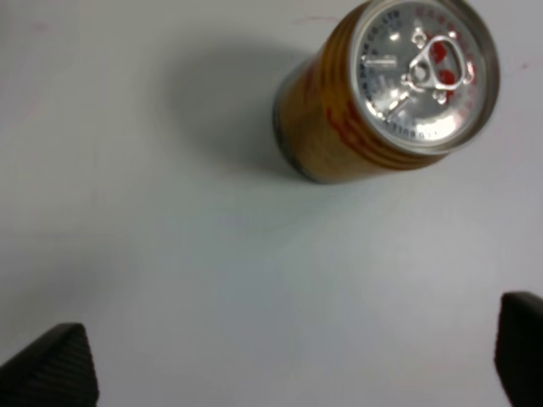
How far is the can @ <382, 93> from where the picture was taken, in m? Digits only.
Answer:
0.166
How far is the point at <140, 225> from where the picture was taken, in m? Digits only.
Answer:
0.230
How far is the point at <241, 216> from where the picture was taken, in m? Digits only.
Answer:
0.242
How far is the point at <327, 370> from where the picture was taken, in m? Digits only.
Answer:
0.244
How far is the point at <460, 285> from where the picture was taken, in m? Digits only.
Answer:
0.268
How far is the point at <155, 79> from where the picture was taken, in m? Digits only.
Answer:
0.239
